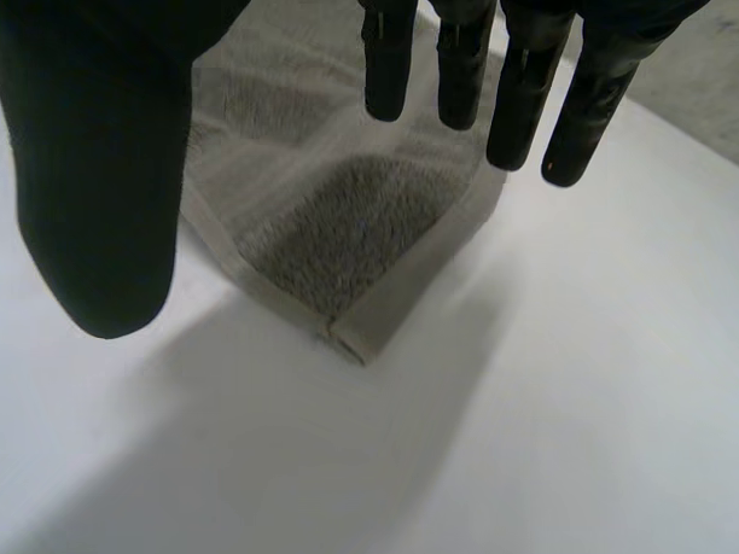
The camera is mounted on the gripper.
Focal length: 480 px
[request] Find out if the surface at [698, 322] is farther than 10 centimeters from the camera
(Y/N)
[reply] Y
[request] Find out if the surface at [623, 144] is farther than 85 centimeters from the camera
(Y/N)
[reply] N
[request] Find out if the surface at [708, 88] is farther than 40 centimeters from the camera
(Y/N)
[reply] Y
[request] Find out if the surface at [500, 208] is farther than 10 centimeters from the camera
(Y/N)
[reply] Y
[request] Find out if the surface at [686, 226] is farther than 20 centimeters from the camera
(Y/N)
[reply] Y
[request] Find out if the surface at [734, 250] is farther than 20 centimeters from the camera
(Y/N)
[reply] Y
